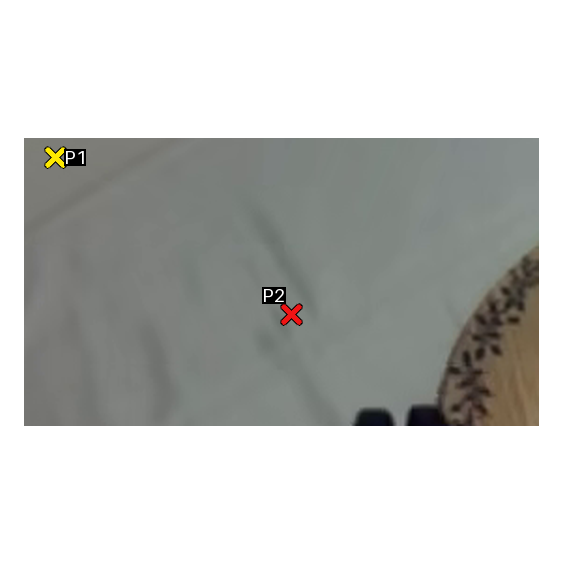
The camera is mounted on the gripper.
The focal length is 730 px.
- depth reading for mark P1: 54.2 centimeters
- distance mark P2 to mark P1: 22.2 centimeters
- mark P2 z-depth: 50.8 centimeters
